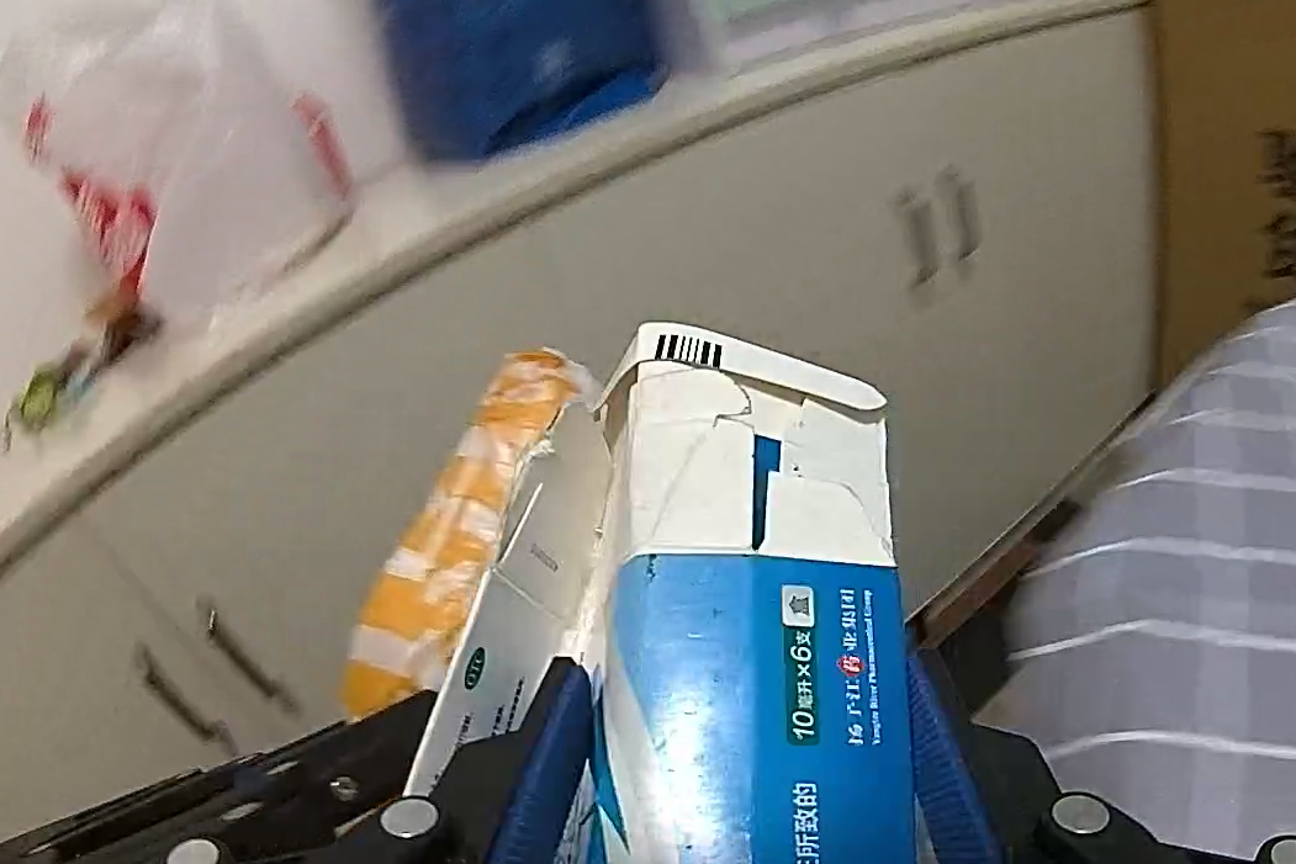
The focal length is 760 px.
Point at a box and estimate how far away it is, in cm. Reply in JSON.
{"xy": [696, 540], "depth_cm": 12.3}
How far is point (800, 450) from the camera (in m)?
0.138
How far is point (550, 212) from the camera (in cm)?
49.8
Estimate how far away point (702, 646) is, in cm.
11.3
